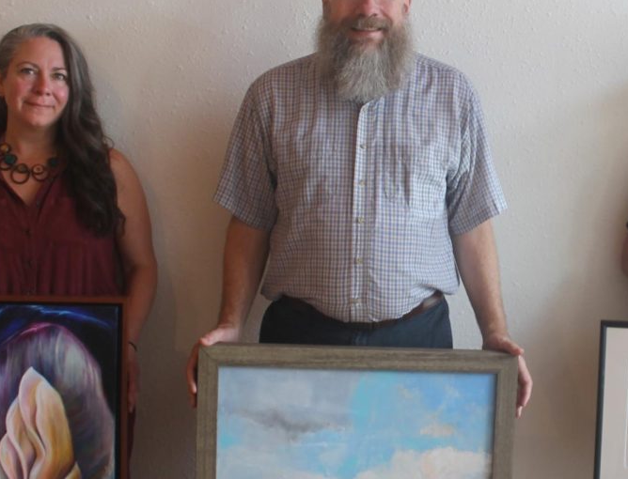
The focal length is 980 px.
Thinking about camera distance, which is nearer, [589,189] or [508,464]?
[508,464]

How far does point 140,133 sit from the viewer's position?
2504 mm

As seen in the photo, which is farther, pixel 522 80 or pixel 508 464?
pixel 522 80

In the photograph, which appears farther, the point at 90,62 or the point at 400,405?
the point at 90,62

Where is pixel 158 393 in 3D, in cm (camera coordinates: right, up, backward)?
(-40, -40, -255)

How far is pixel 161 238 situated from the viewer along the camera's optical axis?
253 cm

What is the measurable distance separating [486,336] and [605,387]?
330 millimetres

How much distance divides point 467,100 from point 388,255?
15.8 inches

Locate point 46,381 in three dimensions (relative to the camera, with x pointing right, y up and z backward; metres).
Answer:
(-0.56, -0.30, -2.10)

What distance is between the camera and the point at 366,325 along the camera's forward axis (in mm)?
2171

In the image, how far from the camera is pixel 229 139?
2367mm

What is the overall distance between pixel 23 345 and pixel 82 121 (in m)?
0.58

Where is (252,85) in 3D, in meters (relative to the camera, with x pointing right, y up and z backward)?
(-0.14, 0.35, -2.30)

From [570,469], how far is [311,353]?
1033 millimetres

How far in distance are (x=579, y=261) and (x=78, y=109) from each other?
4.30ft

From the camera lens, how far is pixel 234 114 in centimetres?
250

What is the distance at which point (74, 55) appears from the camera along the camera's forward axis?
94.2 inches

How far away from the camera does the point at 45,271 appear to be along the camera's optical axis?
7.54 ft

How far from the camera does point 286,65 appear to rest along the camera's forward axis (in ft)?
7.52

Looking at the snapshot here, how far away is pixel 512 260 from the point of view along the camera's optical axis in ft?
8.36

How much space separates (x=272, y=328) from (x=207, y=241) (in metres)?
0.35
